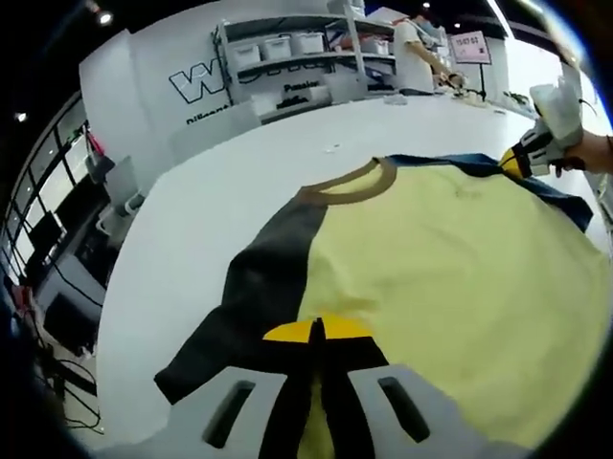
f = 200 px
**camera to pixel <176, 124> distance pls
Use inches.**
About 67.6 inches.

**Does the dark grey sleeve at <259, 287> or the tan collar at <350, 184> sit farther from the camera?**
The tan collar.

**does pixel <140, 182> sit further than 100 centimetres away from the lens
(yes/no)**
Yes.

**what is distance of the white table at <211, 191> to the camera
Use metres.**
About 0.335 metres.

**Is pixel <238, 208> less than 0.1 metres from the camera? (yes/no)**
No.

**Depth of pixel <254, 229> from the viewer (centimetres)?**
About 21.5 centimetres.

